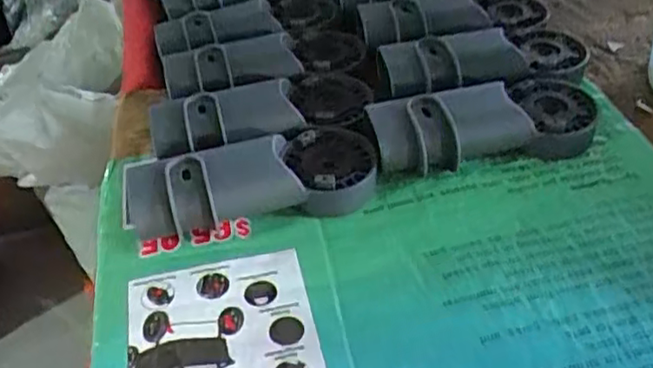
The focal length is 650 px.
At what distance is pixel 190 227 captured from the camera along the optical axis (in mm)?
413

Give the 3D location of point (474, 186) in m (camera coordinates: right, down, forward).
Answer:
(0.101, 0.001, 0.441)

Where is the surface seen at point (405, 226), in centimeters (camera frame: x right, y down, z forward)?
(5.2, 2.8, 42.5)

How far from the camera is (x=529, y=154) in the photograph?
45.0cm

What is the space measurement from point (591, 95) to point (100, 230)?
1.201ft

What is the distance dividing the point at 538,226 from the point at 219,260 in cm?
20.3

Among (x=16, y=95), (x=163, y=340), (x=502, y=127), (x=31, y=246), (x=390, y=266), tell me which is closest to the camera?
(x=163, y=340)

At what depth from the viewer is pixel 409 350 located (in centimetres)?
36.0

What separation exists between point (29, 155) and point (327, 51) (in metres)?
0.590

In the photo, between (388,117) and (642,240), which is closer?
(642,240)

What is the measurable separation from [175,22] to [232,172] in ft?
0.682

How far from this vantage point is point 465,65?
517 millimetres

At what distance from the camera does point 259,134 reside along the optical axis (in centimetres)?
45.4

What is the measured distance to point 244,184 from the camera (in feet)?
1.386

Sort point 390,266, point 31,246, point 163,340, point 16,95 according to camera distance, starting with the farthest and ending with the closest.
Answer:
point 31,246
point 16,95
point 390,266
point 163,340

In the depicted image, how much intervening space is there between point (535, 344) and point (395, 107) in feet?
0.627

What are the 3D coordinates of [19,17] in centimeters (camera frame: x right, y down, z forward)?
(-53.6, -29.0, 112.8)

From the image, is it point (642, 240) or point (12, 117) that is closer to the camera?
point (642, 240)

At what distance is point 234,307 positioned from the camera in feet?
1.245

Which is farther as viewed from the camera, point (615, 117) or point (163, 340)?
point (615, 117)

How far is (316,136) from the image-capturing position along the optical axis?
0.458m

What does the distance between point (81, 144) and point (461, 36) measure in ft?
2.258

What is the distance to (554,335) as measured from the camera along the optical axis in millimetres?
352
